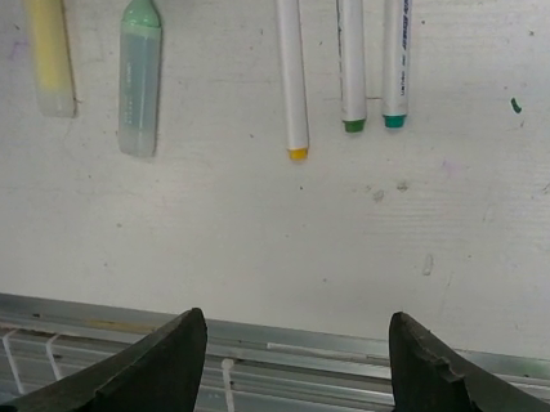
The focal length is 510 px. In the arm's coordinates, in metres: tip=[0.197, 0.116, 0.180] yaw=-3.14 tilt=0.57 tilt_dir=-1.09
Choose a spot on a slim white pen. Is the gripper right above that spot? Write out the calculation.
Slim white pen: at (289, 30)
Spot straight below the gripper: (388, 193)
Error right in the image ~ -0.060 m
Error up in the image ~ 0.088 m
Image right, in the arm's axes = (cos(yaw), sin(yaw)) = (cos(-3.14), sin(-3.14)) = (-1.000, -0.002)
Image up, in the arm's axes = (-sin(yaw), cos(yaw)) = (0.002, -1.000)
Move = error right * image right + error up * image up = -0.060 * (-1.000, -0.002) + 0.088 * (0.002, -1.000) = (0.060, -0.088) m
Goal = tip + move = (0.197, 0.116) + (0.060, -0.088) = (0.257, 0.028) m
Distance to move = sqrt(0.060**2 + (-0.088)**2) = 0.107 m
Lined up (within 0.02 m)? 0.107 >= 0.02, so no
